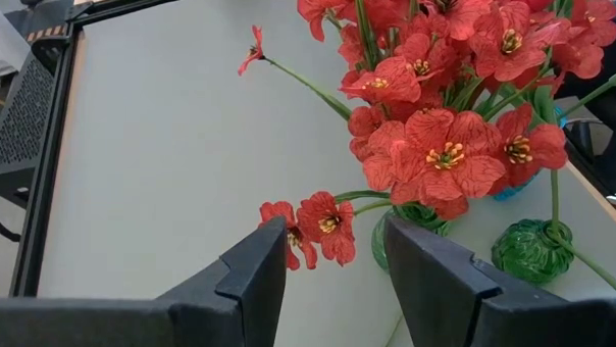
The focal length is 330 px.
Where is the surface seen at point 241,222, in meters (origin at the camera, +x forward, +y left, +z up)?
(0.441, 0.089, -0.066)

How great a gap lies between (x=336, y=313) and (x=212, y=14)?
26.03 inches

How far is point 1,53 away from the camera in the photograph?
207.1cm

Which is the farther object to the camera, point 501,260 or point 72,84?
point 72,84

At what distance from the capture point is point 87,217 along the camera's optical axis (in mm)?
470

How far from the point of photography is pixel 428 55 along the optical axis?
6.22 inches

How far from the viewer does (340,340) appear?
1.148 ft

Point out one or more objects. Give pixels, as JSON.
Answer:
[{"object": "green vase", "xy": [410, 218]}]

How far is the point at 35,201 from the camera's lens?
480 millimetres

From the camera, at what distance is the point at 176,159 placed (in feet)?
1.680

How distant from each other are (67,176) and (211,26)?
1.329 feet

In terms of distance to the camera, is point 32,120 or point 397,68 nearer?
point 397,68

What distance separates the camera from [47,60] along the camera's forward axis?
2.323ft

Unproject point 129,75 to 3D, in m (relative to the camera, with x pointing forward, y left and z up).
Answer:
(0.639, 0.348, 0.191)

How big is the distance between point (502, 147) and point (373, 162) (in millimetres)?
50

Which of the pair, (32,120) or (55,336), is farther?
(32,120)

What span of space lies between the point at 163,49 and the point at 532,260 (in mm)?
708

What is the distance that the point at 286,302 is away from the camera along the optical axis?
1.234 ft
